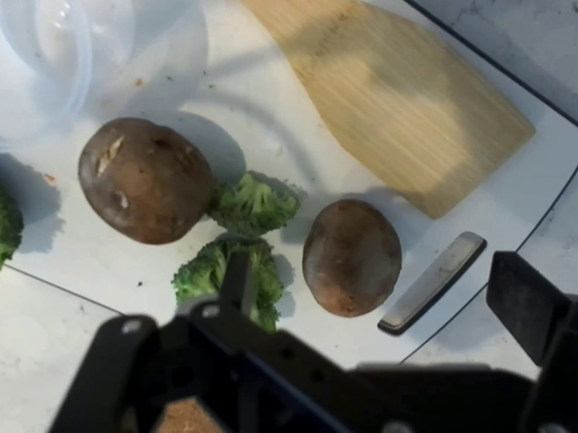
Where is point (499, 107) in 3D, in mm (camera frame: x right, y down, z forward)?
(91, -47, 192)

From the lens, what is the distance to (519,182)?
0.219m

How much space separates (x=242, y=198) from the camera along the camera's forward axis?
0.195 m

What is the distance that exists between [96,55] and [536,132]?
198 mm

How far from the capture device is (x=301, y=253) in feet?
0.769

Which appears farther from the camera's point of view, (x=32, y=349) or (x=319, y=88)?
(x=32, y=349)

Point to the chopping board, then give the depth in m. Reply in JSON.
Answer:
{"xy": [517, 186], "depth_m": 0.220}

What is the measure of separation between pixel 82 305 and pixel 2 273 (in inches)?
1.78

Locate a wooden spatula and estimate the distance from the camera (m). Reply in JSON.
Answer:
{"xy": [396, 103], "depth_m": 0.190}

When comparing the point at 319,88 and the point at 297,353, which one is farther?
the point at 319,88

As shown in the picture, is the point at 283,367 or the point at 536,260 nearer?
the point at 283,367

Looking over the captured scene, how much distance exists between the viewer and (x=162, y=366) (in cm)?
11.0

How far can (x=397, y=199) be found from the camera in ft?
0.718

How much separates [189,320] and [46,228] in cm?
14.6

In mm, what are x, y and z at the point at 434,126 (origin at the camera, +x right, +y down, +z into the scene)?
(64, -40, 195)

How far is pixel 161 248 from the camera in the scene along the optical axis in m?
0.226

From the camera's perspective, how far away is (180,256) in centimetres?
22.9

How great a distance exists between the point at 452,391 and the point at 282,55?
0.474 feet

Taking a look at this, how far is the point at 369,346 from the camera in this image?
27.1cm
